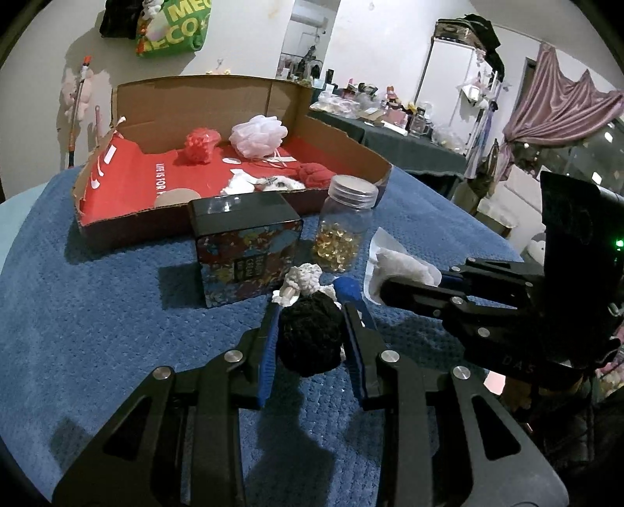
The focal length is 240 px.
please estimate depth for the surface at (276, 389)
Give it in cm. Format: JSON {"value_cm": 12.2}
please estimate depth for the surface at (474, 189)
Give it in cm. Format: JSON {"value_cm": 194.3}
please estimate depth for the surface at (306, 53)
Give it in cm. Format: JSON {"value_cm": 105.4}
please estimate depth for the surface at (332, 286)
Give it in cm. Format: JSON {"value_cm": 16.9}
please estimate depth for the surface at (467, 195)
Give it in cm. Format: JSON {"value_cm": 203.3}
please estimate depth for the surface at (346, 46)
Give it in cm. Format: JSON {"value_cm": 111.8}
